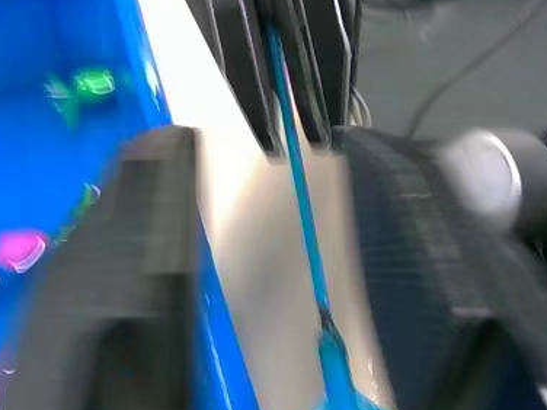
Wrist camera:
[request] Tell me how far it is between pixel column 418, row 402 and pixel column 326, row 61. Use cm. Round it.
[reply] 6 cm
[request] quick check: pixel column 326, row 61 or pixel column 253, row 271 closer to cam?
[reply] pixel column 326, row 61
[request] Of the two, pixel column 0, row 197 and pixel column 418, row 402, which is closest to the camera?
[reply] pixel column 418, row 402
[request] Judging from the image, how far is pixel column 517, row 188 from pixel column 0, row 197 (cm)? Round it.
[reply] 36 cm
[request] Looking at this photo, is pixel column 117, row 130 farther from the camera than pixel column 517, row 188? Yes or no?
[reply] no
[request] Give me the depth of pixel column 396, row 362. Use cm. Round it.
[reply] 7 cm
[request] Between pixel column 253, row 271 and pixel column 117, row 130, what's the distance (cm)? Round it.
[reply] 10 cm
